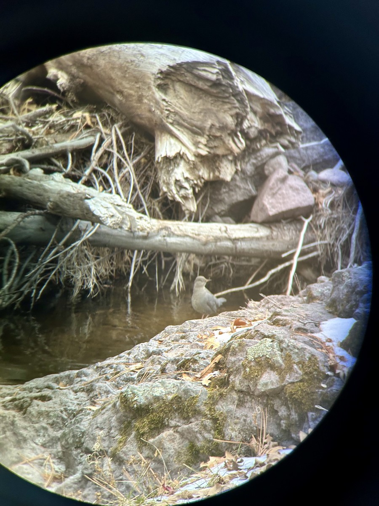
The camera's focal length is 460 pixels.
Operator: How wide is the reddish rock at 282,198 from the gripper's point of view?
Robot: 25.3 centimetres
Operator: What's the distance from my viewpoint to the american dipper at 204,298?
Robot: 183.7 centimetres
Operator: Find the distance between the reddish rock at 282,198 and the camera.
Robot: 187.4 centimetres
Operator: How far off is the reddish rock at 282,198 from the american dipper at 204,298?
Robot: 51.6 centimetres
